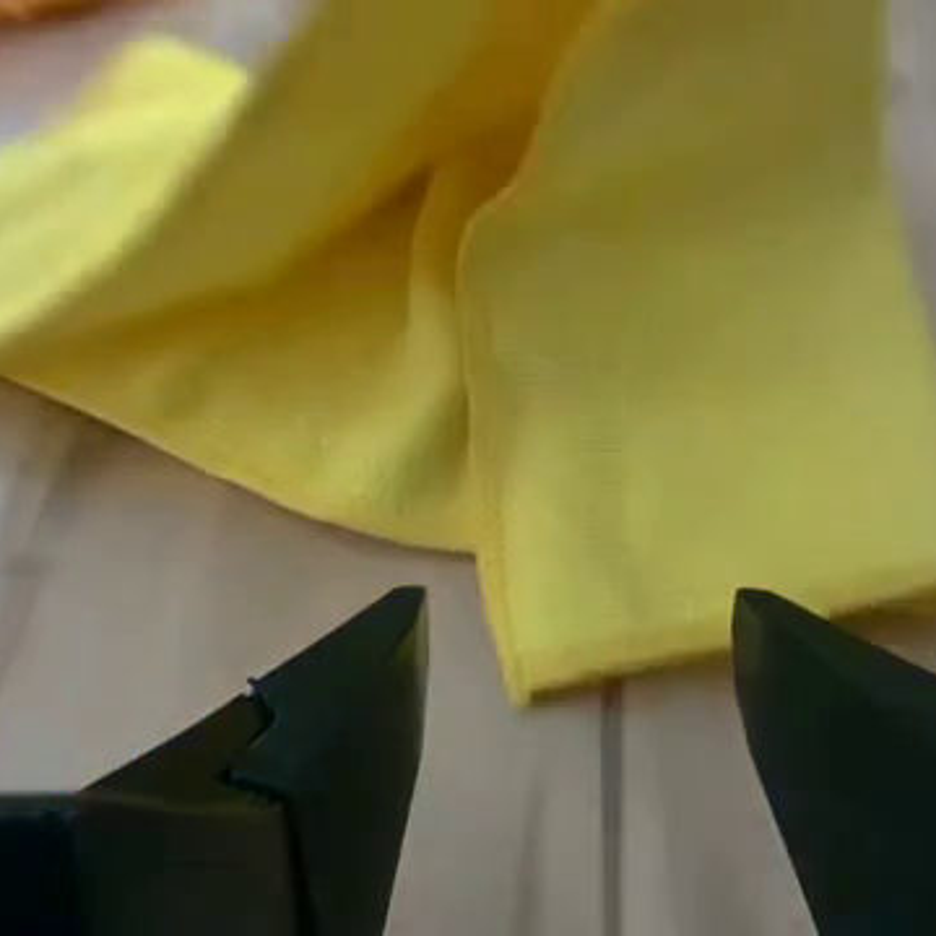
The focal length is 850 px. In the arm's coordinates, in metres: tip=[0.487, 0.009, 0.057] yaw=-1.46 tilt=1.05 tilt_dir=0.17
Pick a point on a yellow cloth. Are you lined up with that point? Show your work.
Yellow cloth: at (477, 284)
Where the gripper would land if it went straight down: (588, 755)
Error right in the image ≈ -0.018 m
Error up in the image ≈ 0.094 m
Image right, in the arm's axes = (cos(yaw), sin(yaw)) = (cos(-1.46), sin(-1.46)) = (0.111, -0.994)
Image up, in the arm's axes = (-sin(yaw), cos(yaw)) = (0.994, 0.111)
Move = error right × image right + error up × image up = -0.018 × (0.111, -0.994) + 0.094 × (0.994, 0.111) = (0.091, 0.028) m
New position = tip + move = (0.487, 0.009) + (0.091, 0.028) = (0.578, 0.037) m
Distance to move = √(0.091² + 0.028²) = 0.095 m
Lined up (within 0.02 m)? 0.095 ≥ 0.02, so no
